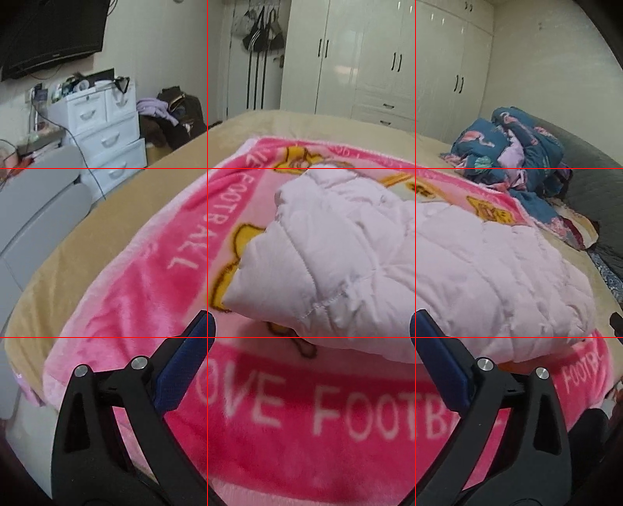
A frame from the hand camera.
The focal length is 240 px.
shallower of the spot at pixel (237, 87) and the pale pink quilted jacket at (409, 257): the pale pink quilted jacket at (409, 257)
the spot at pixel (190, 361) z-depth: 0.081m
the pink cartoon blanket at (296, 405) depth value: 0.180m
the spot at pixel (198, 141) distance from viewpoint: 0.780m
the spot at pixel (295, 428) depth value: 0.163m
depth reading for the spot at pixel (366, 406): 0.185m
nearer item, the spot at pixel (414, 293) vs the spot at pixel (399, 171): the spot at pixel (414, 293)
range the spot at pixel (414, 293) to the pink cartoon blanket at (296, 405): 0.140m
